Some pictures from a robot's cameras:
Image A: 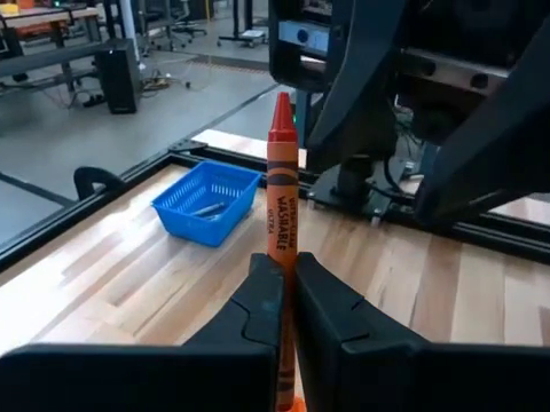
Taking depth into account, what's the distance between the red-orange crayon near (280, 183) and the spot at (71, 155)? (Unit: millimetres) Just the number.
2999
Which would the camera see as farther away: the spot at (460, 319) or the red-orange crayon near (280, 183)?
spot at (460, 319)
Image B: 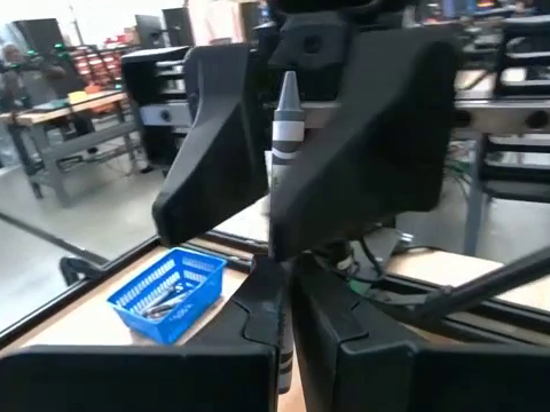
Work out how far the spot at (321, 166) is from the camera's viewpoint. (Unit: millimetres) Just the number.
81
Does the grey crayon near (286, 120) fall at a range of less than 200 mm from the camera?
Yes
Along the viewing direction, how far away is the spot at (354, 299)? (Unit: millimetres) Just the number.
76
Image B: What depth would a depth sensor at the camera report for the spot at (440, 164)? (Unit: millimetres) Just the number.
121
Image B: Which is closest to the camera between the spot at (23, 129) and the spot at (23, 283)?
spot at (23, 283)
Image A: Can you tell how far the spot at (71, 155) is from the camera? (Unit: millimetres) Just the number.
2659
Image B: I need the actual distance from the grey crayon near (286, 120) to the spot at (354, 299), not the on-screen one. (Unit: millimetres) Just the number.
47
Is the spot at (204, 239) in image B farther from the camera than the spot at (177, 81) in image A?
No
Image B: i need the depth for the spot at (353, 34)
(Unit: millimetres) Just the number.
142
